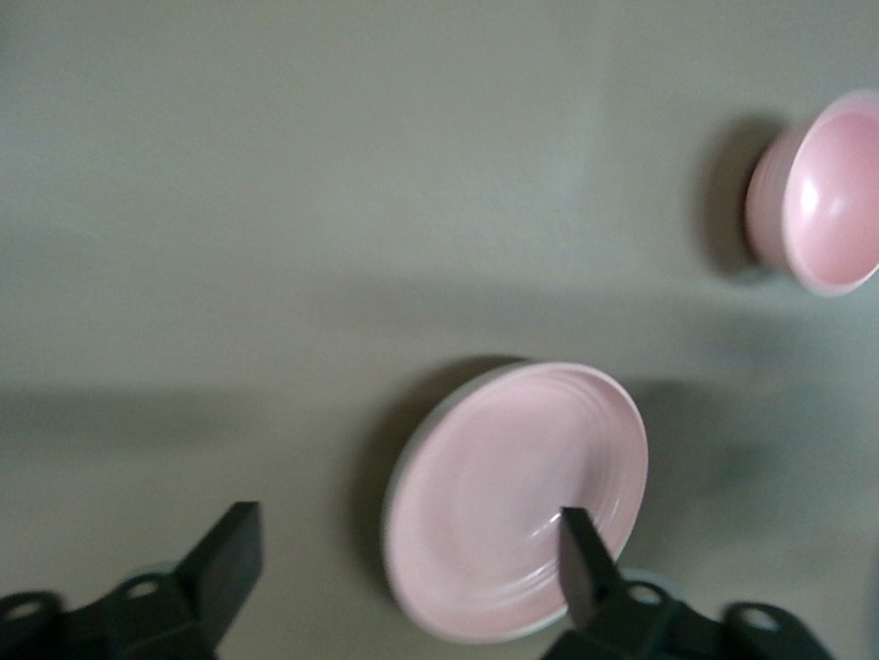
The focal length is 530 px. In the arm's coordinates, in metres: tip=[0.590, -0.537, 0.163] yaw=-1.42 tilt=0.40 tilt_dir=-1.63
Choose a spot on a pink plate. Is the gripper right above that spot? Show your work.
Pink plate: at (532, 440)
Going straight down, the gripper lands at: (319, 399)
Offset right in the picture ≈ 0.136 m
Offset up in the picture ≈ -0.043 m
Picture right, in the arm's axes = (cos(yaw), sin(yaw)) = (cos(-1.42), sin(-1.42)) = (0.150, -0.989)
Picture up, in the arm's axes = (-sin(yaw), cos(yaw)) = (0.989, 0.150)
Move = offset right * picture right + offset up * picture up = 0.136 * (0.150, -0.989) + (-0.043) * (0.989, 0.150) = (-0.022, -0.141) m
Target = tip + move = (0.590, -0.537) + (-0.022, -0.141) = (0.568, -0.678) m
Length of the move = sqrt((-0.022)^2 + (-0.141)^2) = 0.143 m
Lined up (within 0.02 m)? 0.143 >= 0.02, so no
